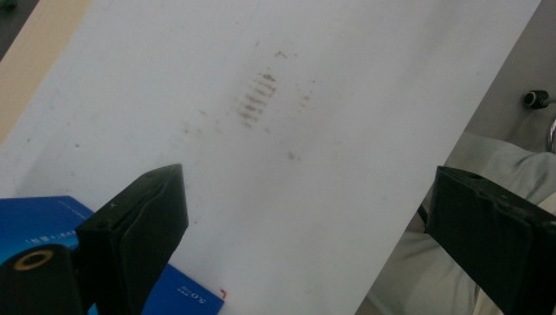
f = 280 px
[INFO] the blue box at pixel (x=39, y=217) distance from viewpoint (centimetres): 29.1
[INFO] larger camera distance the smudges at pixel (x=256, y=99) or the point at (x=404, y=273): point at (x=404, y=273)
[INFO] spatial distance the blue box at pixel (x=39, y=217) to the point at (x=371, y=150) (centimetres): 37.2
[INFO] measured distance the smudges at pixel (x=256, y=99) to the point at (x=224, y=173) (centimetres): 10.2
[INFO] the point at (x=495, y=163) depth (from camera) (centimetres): 43.9
